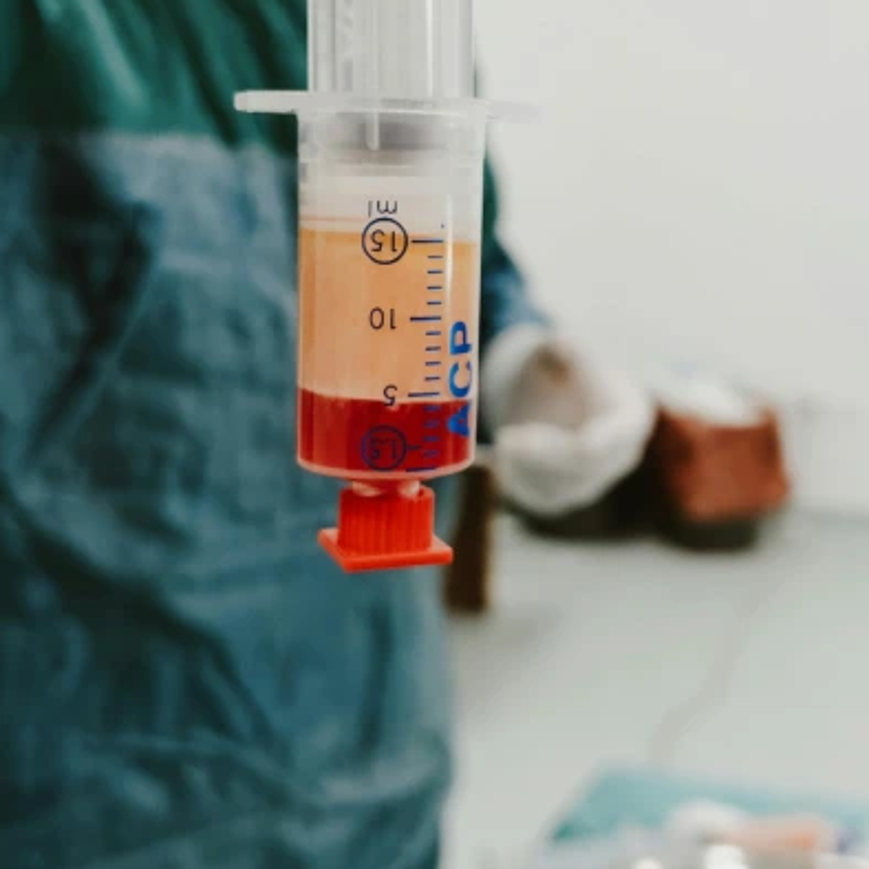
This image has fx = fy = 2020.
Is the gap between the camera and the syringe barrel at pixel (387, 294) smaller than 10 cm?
No.

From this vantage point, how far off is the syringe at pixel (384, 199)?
29.6 cm.

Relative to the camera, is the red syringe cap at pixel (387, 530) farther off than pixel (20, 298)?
No.

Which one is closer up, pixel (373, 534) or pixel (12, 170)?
Pixel (373, 534).

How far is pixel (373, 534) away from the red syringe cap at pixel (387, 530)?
0.2 cm.

